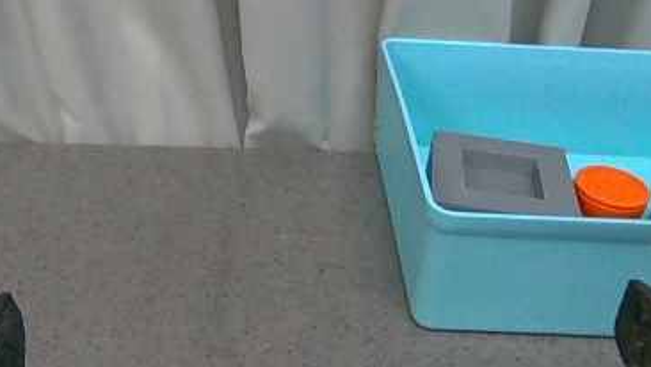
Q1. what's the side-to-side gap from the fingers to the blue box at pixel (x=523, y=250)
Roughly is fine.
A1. From here, 15 cm to the right.

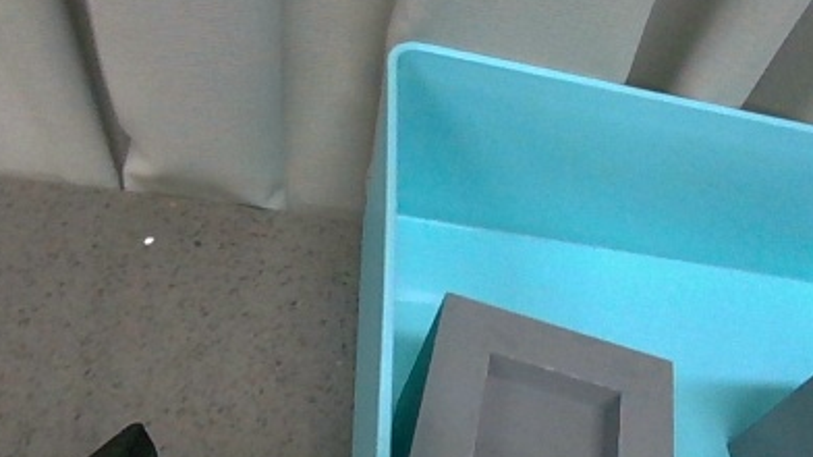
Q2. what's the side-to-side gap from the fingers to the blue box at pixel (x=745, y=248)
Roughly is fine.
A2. From here, 17 cm to the right.

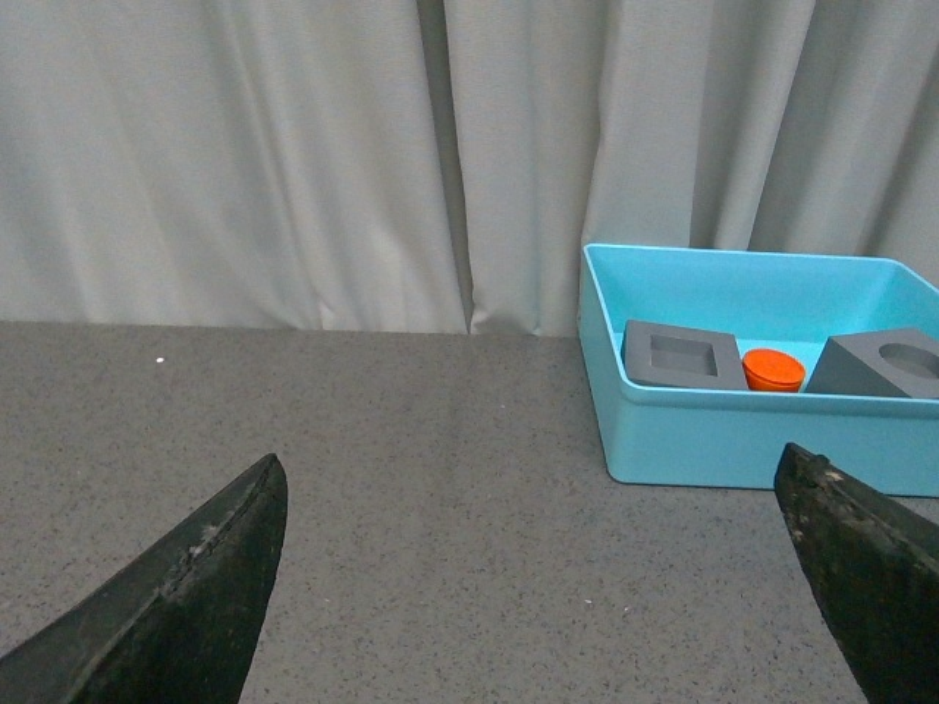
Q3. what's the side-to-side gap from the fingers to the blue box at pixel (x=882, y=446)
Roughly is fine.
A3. From here, 29 cm to the right.

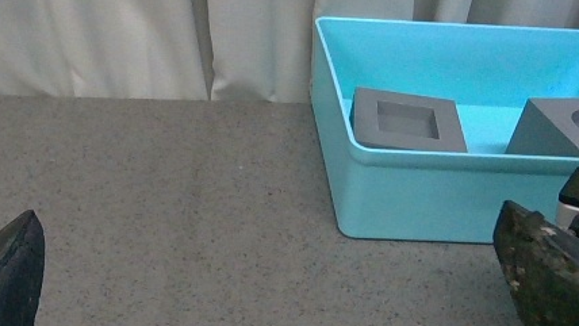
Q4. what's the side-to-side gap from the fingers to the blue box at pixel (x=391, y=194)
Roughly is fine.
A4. From here, 13 cm to the right.

